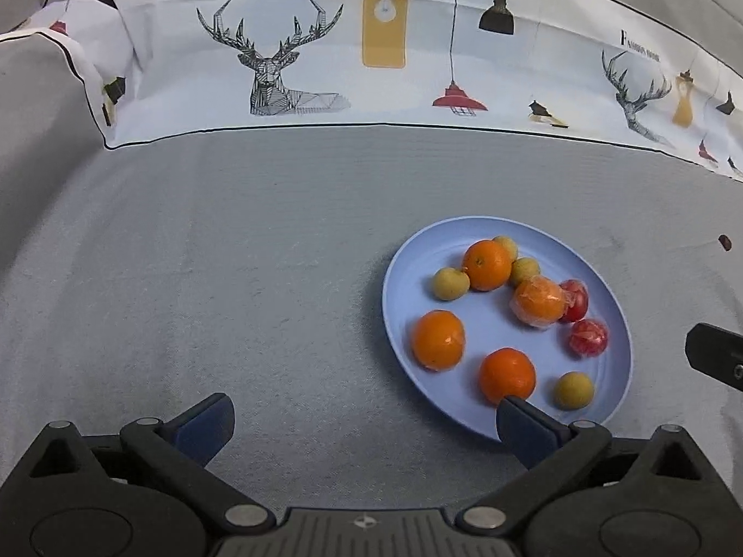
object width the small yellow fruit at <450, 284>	28 millimeters.
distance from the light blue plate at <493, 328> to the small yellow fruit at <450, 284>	47 millimeters.
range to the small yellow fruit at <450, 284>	291 millimeters.
